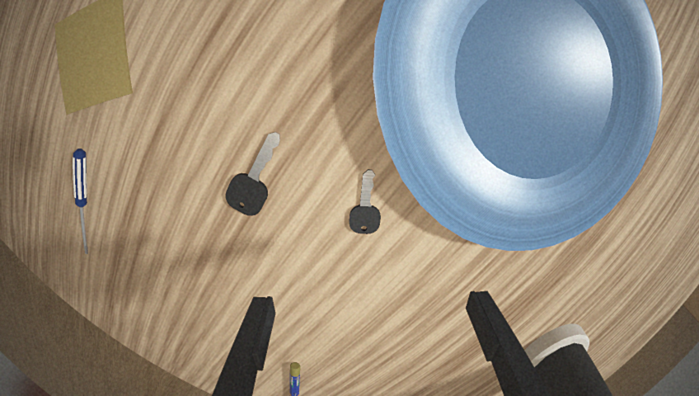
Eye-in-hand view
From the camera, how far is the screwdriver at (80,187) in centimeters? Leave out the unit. 17.9
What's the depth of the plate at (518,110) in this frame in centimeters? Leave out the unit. 16.7
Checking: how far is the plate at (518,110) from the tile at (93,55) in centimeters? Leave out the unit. 28.1
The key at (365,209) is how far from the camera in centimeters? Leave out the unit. 19.5
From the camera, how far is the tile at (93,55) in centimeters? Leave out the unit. 14.8
